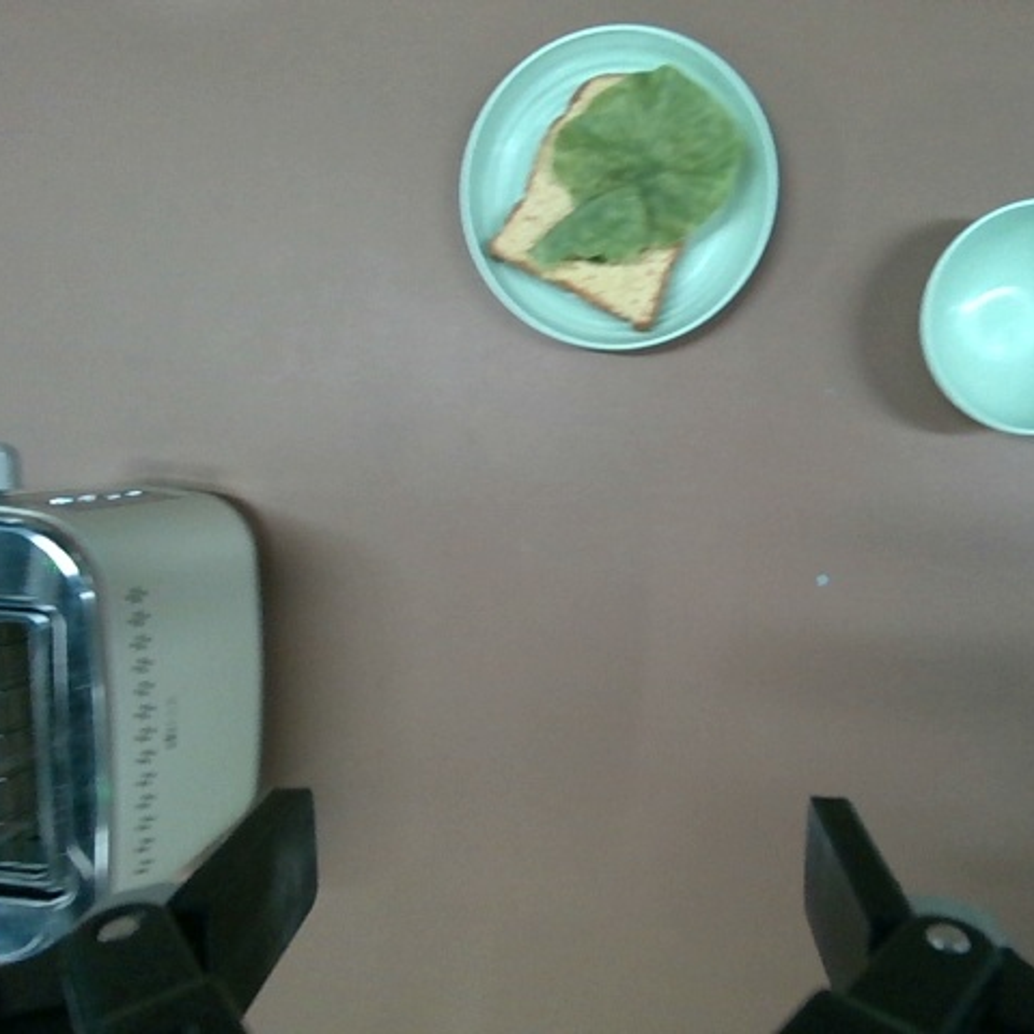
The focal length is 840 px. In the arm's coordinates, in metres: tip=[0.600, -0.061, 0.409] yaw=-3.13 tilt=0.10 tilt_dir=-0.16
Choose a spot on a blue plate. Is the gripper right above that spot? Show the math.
Blue plate: at (720, 259)
Spot straight below the gripper: (658, 574)
Error right in the image ≈ 0.044 m
Error up in the image ≈ 0.205 m
Image right, in the arm's axes = (cos(yaw), sin(yaw)) = (cos(-3.13), sin(-3.13)) = (-1.000, -0.012)
Image up, in the arm's axes = (-sin(yaw), cos(yaw)) = (0.012, -1.000)
Move = error right · image right + error up · image up = 0.044 · (-1.000, -0.012) + 0.205 · (0.012, -1.000) = (-0.042, -0.206) m
New position = tip + move = (0.600, -0.061) + (-0.042, -0.206) = (0.558, -0.267) m
Length of the move = √((-0.042)² + (-0.206)²) = 0.210 m
Lined up (within 0.02 m)? 0.210 ≥ 0.02, so no
